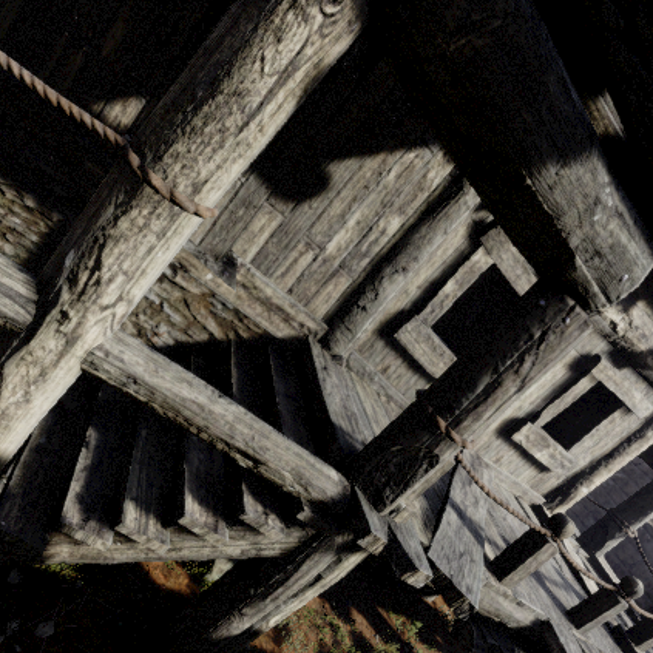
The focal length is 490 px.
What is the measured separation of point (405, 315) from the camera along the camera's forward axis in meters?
5.56

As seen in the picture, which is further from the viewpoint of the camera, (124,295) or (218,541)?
(218,541)

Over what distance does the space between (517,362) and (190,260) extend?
113 inches

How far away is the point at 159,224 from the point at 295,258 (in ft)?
8.91

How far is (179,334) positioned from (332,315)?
1574mm

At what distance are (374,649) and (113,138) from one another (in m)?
6.43

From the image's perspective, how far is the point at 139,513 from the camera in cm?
297

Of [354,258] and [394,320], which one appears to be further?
[394,320]

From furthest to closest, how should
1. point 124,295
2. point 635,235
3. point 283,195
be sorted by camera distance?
point 283,195 > point 635,235 > point 124,295

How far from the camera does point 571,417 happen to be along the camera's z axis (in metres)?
7.32

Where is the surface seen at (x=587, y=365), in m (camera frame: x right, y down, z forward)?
(3.11, 0.51, 6.47)

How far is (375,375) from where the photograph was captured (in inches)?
225

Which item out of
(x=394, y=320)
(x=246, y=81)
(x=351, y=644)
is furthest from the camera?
(x=351, y=644)

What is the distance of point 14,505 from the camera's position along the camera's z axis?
9.11ft

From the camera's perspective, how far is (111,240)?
2159mm

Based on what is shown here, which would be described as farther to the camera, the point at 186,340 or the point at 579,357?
the point at 579,357

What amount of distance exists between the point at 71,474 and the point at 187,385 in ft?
4.01

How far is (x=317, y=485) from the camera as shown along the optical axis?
10.4 ft

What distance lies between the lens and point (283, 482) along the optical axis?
3.07m

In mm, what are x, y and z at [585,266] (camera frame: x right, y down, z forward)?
(1374, -302, 2953)

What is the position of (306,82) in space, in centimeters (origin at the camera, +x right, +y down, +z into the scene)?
(-10, -98, 217)

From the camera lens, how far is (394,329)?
5.55 m

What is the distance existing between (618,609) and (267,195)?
5.23m
